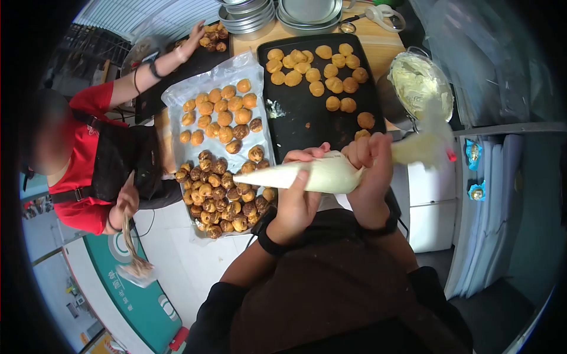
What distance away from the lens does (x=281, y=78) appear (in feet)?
1.852

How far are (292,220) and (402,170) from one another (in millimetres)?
795

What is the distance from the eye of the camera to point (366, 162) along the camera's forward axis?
0.252 meters

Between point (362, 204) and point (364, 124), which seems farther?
point (364, 124)

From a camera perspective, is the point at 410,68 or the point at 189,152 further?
the point at 189,152

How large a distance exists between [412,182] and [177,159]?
1100 millimetres

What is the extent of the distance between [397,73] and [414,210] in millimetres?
721

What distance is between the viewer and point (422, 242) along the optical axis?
0.815 metres

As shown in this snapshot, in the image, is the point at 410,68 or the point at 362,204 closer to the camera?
the point at 362,204

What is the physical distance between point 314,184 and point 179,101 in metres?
0.711

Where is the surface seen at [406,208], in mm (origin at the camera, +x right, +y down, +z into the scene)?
(587, 125, 855)

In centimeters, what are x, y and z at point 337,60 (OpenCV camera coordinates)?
(14.5, -45.6, 54.0)

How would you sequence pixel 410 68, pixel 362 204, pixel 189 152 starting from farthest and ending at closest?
1. pixel 189 152
2. pixel 410 68
3. pixel 362 204

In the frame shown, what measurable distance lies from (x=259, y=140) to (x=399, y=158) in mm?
508

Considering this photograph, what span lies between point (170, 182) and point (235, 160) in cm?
41.2

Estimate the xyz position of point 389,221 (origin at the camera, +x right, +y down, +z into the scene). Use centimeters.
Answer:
(16.2, 6.4, 29.0)

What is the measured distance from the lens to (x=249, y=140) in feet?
2.070

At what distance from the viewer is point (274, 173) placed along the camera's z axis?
0.818ft

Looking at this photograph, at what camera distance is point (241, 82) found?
0.563 meters

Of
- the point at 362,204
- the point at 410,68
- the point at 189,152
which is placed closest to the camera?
the point at 362,204

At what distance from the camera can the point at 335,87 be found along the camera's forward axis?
1.812 feet

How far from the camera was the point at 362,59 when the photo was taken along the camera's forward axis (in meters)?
0.535

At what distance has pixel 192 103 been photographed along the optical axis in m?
0.589
